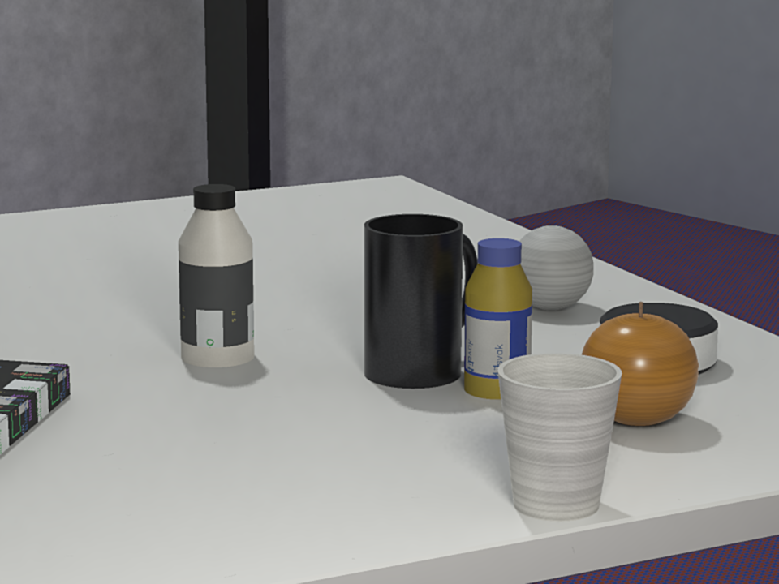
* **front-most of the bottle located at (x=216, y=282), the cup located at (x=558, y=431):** cup
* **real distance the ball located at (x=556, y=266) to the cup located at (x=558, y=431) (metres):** 0.4
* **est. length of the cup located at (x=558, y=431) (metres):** 0.1
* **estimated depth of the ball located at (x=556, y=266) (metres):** 1.6
